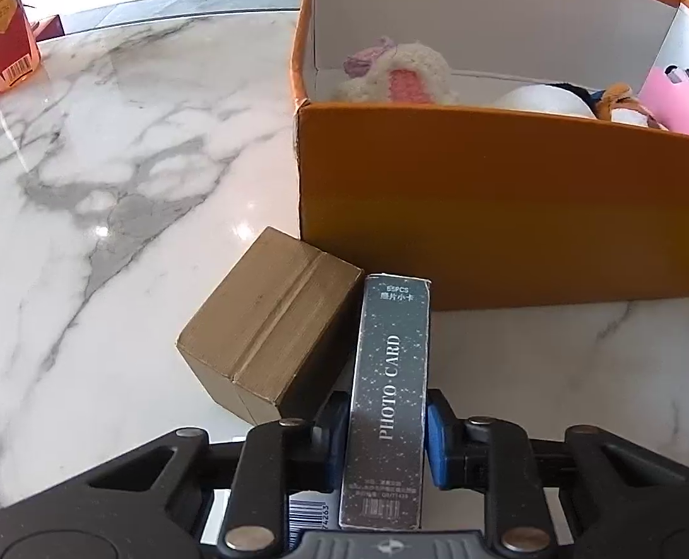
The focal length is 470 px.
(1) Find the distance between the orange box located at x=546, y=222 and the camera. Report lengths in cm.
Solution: Depth: 16.8 cm.
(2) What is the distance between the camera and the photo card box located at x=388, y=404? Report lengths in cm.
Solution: 13.2 cm, roughly.
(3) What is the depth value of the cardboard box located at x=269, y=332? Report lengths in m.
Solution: About 0.153 m from the camera.
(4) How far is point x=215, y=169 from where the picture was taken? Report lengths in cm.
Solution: Its depth is about 27.9 cm.
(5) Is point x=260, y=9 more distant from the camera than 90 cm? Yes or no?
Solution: yes
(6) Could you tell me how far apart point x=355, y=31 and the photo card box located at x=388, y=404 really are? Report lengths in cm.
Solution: It's about 27.8 cm.
